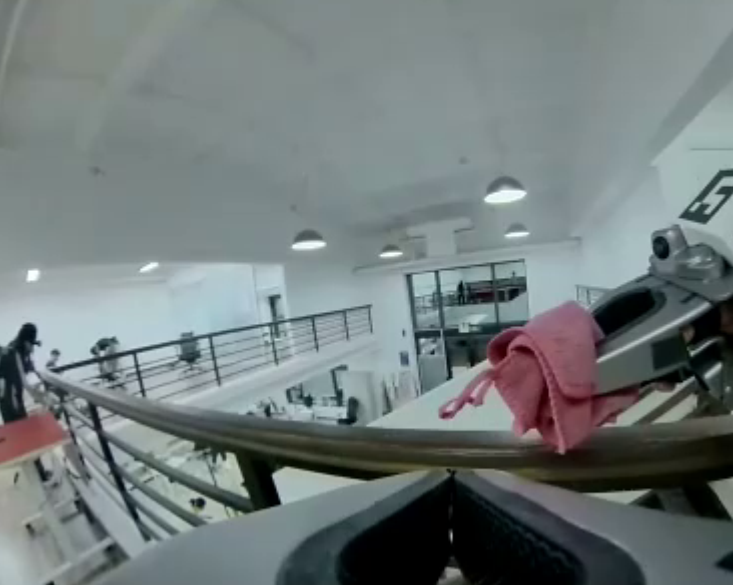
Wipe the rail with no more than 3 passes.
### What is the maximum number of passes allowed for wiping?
3 passes.

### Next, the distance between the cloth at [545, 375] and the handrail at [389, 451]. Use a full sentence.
The direct distance between the cloth at [545, 375] and the handrail at [389, 451] works out to 0.33 m.

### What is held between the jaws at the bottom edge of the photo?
Nothing that can be seen.

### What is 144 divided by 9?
144 divided by 9 is 16.

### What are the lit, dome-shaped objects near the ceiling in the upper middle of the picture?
Hanging lamps.

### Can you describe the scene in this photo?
The view is from an upper level of a bright white indoor space, with metal railings around an open area and a lower floor below. A second gripper on the right has a pink cloth at the rail, and people can be seen in the background on the left. Dome-shaped lamps hang from the ceiling.

